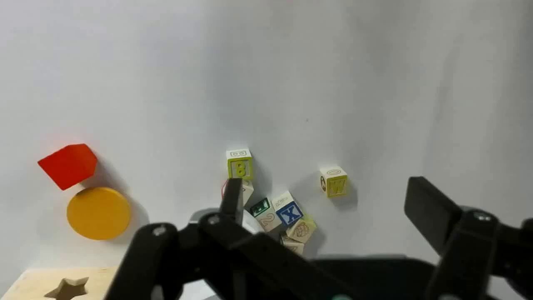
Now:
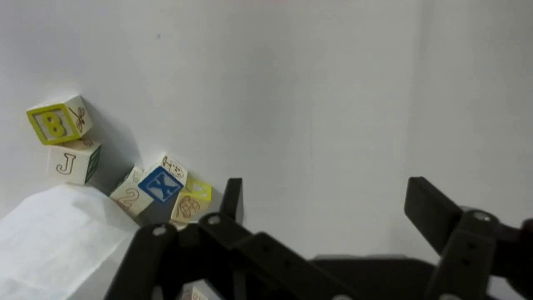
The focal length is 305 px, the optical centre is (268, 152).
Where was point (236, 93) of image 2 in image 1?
[342, 157]
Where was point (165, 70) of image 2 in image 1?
[303, 139]
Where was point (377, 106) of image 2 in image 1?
[425, 175]
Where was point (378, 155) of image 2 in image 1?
hidden
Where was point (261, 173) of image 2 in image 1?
[344, 211]
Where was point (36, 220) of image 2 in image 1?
hidden
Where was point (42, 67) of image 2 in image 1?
[231, 129]
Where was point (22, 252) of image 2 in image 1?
hidden
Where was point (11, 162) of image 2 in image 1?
[188, 186]
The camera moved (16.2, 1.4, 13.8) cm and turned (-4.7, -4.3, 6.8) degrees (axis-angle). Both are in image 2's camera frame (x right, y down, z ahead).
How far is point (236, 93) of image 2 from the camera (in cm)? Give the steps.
In image 1: (342, 157)
Lens distortion: small
With the camera's turn undone = (342, 157) rotated by (4.7, 4.3, -6.8) degrees = (366, 121)
Parallax in x = 366 − 236 = 130 px
Pixels from centre = 366 − 268 = 98 px
Depth = (focal length × move right − pixels from centre × move ahead) ÷ parallax = (305 × 16.2 − 98 × 13.8) ÷ 130 = (4941 − 1352.4) ÷ 130 = 3588.6 ÷ 130 = 27.6 cm
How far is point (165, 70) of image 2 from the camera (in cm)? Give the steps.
In image 1: (303, 139)
Lens distortion: small
With the camera's turn undone = (303, 139) rotated by (4.7, 4.3, -6.8) degrees = (323, 108)
Parallax in x = 323 − 165 = 158 px
Pixels from centre = 323 − 268 = 55 px
Depth = (focal length × move right − pixels from centre × move ahead) ÷ parallax = (305 × 16.2 − 55 × 13.8) ÷ 158 = (4941 − 759) ÷ 158 = 4182 ÷ 158 = 26.5 cm
